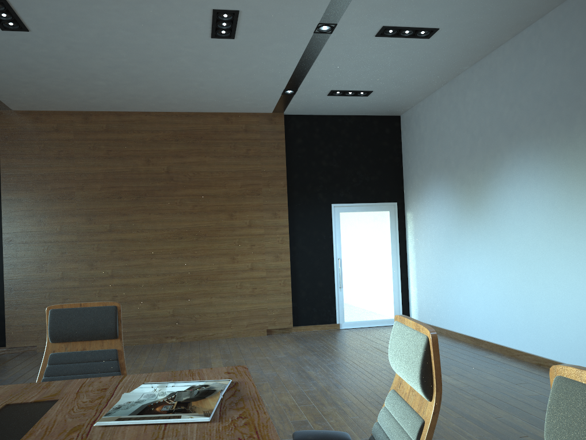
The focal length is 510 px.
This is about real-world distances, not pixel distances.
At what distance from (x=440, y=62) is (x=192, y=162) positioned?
4.07m

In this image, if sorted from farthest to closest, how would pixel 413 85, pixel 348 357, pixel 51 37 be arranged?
pixel 413 85 → pixel 348 357 → pixel 51 37

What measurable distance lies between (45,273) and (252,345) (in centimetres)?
339

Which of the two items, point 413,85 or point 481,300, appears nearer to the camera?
point 481,300

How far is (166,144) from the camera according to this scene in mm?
8306

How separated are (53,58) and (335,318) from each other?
5.69m

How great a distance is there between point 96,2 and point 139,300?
468 cm

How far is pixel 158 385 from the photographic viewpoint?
2.14 m

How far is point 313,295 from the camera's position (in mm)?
8678

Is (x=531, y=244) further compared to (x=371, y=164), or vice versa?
(x=371, y=164)

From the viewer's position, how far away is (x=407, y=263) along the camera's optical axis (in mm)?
9039

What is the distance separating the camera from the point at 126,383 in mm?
2249

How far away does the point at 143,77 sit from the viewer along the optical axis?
22.1ft

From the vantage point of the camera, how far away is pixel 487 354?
6180 mm

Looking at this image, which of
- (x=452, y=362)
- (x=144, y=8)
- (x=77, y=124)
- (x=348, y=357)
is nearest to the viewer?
(x=144, y=8)

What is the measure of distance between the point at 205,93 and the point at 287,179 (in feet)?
6.70

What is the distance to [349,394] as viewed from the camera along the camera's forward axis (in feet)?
15.5

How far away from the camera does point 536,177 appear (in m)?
5.58

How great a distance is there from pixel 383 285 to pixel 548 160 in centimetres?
413

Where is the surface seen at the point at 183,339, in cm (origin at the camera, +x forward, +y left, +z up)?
(810, 176, -191)

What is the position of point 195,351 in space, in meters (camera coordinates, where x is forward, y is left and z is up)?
(7.23, 1.40, -1.88)

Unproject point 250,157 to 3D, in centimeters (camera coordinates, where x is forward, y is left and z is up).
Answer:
(855, 71, 104)
